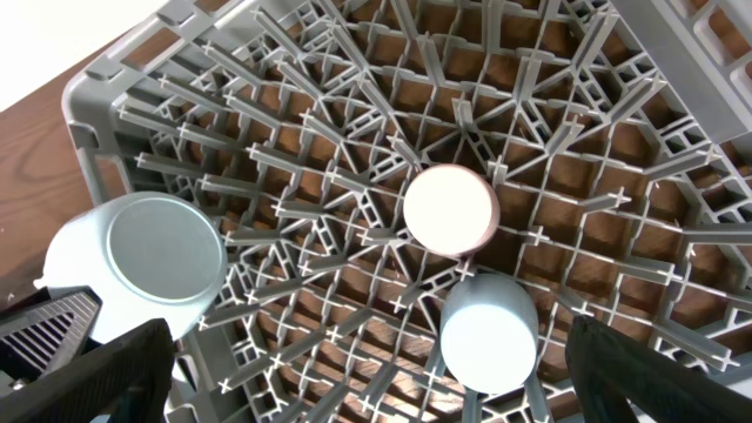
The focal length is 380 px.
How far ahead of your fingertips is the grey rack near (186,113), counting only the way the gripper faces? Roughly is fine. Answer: 35 cm
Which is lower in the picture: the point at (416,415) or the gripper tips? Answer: The point at (416,415)
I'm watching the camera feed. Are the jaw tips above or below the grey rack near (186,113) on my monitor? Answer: Below
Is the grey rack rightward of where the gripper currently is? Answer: No
